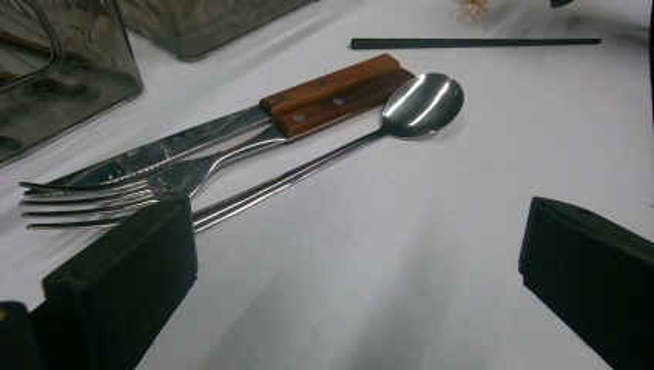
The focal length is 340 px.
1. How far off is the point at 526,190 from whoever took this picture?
Approx. 17.6 cm.
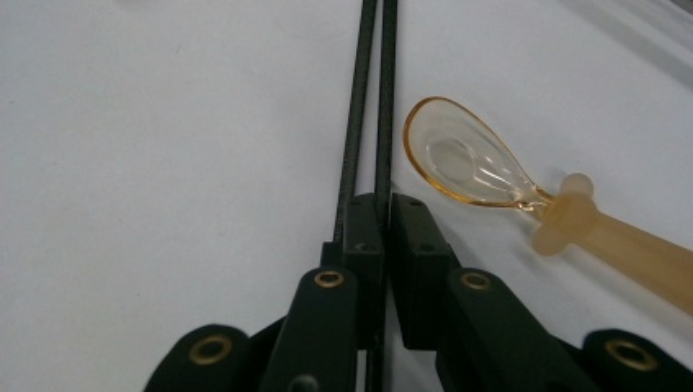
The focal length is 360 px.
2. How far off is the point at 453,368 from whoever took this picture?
Approx. 6.5 cm.
